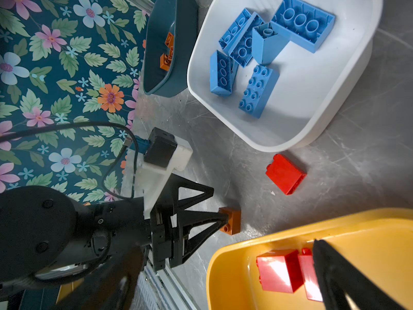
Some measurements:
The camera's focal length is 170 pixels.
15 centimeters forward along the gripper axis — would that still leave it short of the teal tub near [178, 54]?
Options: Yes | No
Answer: Yes
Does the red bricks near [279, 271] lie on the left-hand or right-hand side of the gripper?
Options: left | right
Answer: right
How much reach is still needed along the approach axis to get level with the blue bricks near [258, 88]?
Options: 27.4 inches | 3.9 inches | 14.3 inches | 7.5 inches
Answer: 7.5 inches
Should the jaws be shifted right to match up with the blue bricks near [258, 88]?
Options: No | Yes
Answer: Yes
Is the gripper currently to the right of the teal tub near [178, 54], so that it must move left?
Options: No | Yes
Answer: Yes
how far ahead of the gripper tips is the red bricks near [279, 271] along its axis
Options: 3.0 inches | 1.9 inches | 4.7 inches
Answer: 1.9 inches
